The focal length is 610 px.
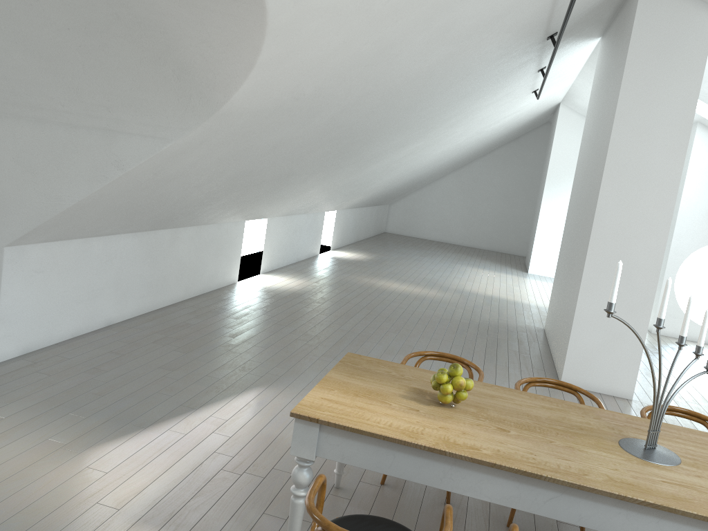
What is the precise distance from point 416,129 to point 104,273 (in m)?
4.51

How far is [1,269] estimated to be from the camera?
4567 mm

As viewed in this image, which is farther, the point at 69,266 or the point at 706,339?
the point at 706,339

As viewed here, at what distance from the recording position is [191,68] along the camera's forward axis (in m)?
3.68

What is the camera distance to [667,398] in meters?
2.80

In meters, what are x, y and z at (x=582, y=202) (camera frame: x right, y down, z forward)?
(2.70, -0.52, 7.24)

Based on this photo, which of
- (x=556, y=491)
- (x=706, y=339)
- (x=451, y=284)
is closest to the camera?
(x=556, y=491)

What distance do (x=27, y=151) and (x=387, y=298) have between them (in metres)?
5.92

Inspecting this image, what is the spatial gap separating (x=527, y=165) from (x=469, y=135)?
7.22m

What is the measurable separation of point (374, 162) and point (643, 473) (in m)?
7.22

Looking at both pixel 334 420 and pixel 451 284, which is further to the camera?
pixel 451 284

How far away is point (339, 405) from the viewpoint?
9.17ft

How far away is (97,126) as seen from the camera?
424cm

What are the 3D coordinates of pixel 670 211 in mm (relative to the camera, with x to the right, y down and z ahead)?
(3076, -349, 5959)

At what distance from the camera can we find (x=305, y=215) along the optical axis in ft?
37.6

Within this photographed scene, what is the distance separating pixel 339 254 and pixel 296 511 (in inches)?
415

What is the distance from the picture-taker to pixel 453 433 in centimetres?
268

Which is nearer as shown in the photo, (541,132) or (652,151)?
(652,151)

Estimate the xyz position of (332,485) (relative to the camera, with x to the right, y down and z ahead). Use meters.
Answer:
(-0.13, 1.42, 3.65)

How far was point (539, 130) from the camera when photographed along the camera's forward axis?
18522 millimetres

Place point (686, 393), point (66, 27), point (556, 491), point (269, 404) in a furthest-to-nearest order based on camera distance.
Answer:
point (686, 393) > point (269, 404) > point (66, 27) > point (556, 491)

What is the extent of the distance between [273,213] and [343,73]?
514cm

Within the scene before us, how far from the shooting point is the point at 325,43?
12.3 ft
